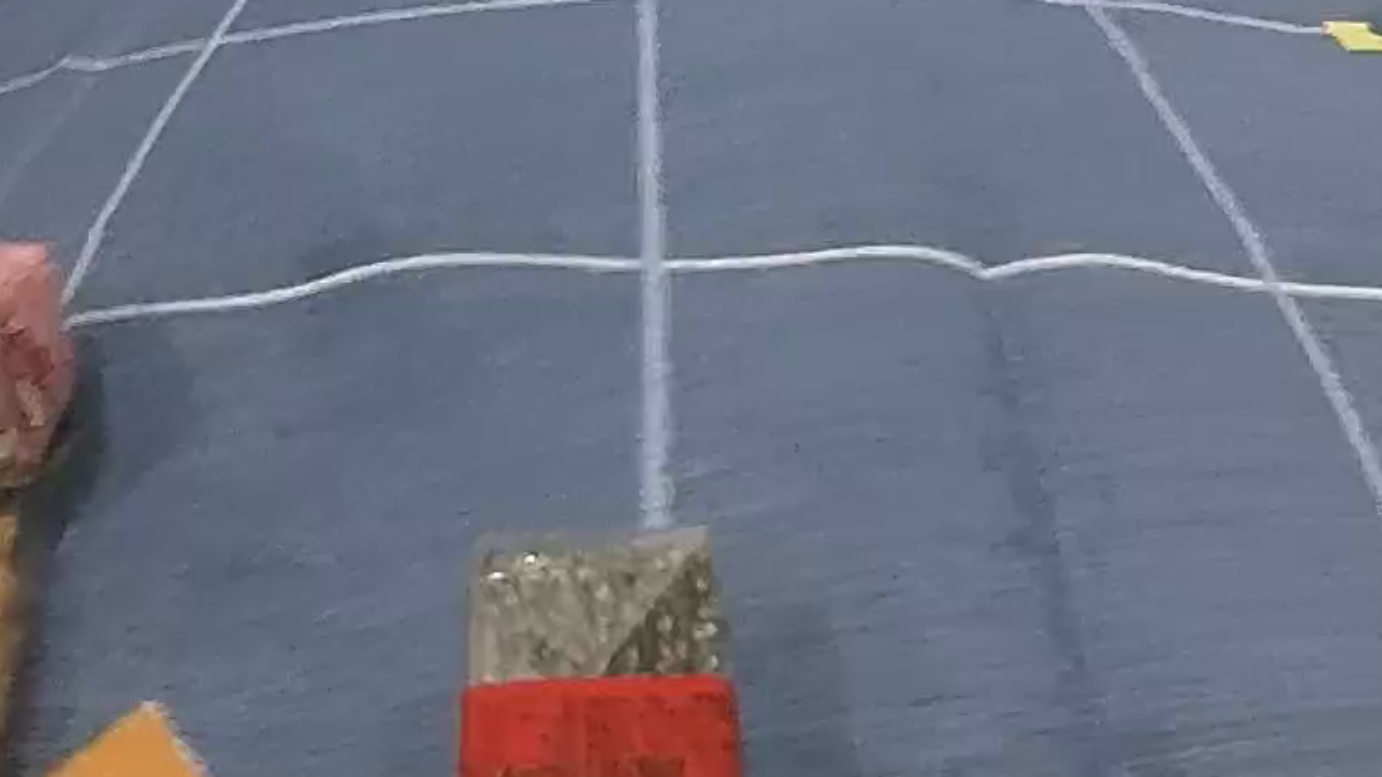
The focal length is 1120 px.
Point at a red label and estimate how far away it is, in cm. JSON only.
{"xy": [629, 757], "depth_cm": 9.9}
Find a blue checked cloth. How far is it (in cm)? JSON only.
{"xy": [1324, 585], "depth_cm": 14.3}
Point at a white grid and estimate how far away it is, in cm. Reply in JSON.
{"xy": [649, 259], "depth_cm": 20.0}
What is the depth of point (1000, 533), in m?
0.155
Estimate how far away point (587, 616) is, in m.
0.109
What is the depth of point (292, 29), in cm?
28.5
